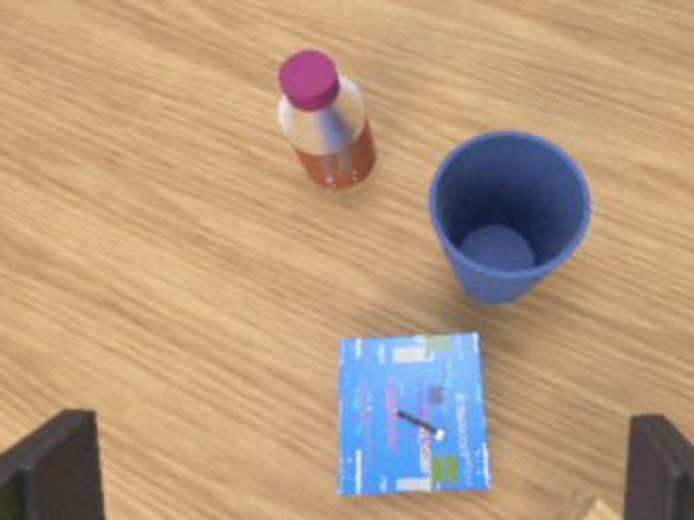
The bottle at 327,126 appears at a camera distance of 11.8 inches.
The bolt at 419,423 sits 11.5 inches from the camera.
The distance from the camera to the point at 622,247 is 13.0 inches.
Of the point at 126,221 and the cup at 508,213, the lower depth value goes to the cup at 508,213.
